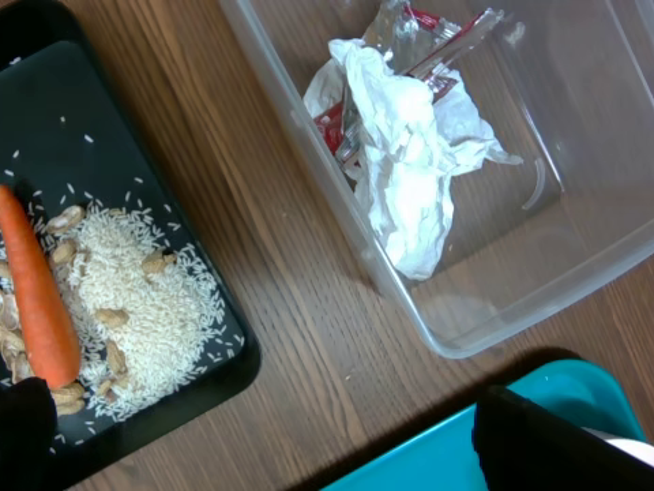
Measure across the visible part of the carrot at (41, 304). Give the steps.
True size ≈ 12.6 cm
Edge pixels: (15, 198), (62, 386)
Apparent size = sqrt((62 - 15)^2 + (386 - 198)^2) = 194 px
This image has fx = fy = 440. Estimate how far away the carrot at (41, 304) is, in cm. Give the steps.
Depth = focal length * true size / apparent size = 440 * 12.6 / 194 = 28.6 cm
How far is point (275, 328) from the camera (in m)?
0.319
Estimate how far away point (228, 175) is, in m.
0.309
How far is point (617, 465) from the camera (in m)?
0.062
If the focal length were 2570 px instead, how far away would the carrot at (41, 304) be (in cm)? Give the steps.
Depth = focal length * true size / apparent size = 2570 * 12.6 / 194 = 166.9 cm
